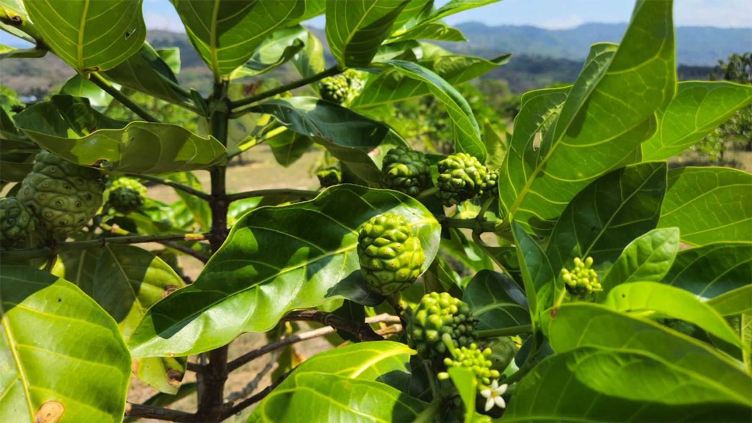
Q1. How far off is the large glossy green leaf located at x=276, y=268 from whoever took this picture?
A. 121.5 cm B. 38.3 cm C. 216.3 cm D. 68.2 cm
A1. B.

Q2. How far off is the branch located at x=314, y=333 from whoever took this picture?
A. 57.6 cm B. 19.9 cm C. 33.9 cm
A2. A.

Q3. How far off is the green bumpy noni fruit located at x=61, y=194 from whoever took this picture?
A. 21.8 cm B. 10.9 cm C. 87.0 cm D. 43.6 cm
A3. D.

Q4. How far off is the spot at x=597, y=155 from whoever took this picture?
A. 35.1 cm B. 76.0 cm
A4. A.

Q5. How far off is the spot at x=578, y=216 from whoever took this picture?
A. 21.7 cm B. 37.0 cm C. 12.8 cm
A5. B.

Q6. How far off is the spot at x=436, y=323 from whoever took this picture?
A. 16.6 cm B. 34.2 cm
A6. B.

